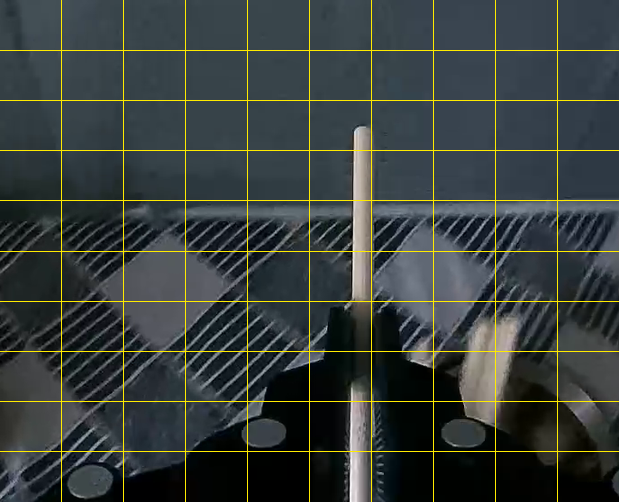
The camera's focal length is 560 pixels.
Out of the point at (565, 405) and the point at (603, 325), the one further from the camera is the point at (603, 325).
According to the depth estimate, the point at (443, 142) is 40.6 cm from the camera.
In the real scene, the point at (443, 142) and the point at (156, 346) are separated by 26.4 cm, point to point.
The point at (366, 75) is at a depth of 34.7 cm.
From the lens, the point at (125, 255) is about 43.8 cm away.
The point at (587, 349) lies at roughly 40.6 cm from the camera.
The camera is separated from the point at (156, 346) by 39.5 cm.
